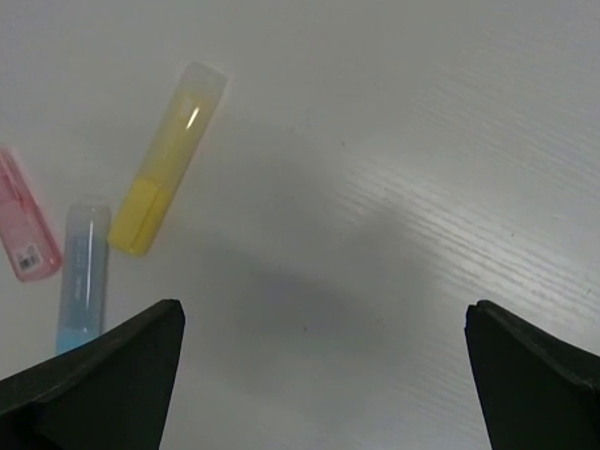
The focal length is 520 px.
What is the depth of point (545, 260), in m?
0.285
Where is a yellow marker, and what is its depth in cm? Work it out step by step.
Pixel: (198, 94)
Edge pixels: (124, 250), (210, 68)
Span in pixels = sqrt((210 - 124)^2 + (250 - 68)^2) = 201 px
Actual span: about 11.5 cm
Depth = focal length * actual span / span in pixels = 520 * 11.5 / 201 = 29.8 cm
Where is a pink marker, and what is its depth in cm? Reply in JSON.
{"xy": [15, 213], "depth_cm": 30.4}
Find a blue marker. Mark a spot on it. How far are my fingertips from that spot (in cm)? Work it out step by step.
Where the fingertips would meet: pixel (323, 312), depth: about 14.9 cm
Blue marker: pixel (89, 220), depth: about 30.5 cm
Forward = object depth - fingertip depth = 30.5 - 14.9 = 15.6 cm
Right of the fingertips: about -14.0 cm
Down from the fingertips: about -3.1 cm
Total distance = sqrt(forward^2 + right^2 + down^2) = sqrt(15.6^2 + (-14.0)^2 + (-3.1)^2) = 21.2 cm
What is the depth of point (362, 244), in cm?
29.4
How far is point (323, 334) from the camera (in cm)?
29.7
